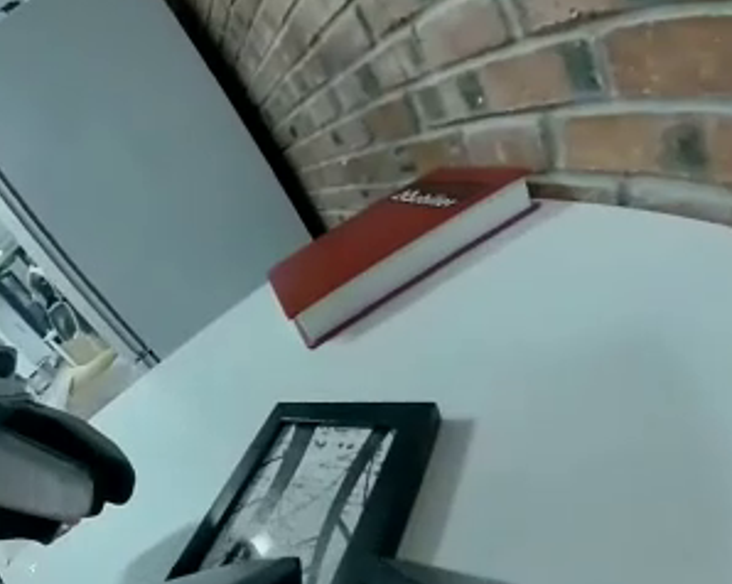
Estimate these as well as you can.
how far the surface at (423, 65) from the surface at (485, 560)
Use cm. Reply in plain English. A string stretched from the surface at (423, 65) to the surface at (485, 560) would measure 44.2cm.
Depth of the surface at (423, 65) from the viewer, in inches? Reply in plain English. The surface at (423, 65) lies at roughly 15.4in from the camera.
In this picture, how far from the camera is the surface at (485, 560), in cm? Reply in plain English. The camera is separated from the surface at (485, 560) by 11.3cm.
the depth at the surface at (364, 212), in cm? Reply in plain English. Along the camera's viewing axis, the surface at (364, 212) is 45.0cm out.
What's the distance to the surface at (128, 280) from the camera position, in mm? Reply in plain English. The surface at (128, 280) has a depth from the camera of 755mm.
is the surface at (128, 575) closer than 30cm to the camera Yes.
